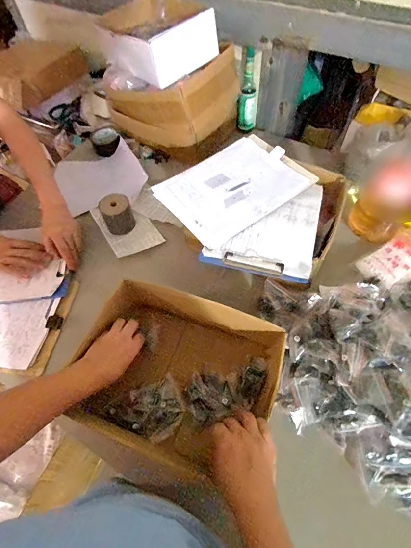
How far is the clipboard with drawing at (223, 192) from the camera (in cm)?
72.0
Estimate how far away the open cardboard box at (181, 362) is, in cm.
55.7
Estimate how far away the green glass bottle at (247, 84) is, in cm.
94.8
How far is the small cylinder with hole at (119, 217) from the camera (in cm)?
79.8
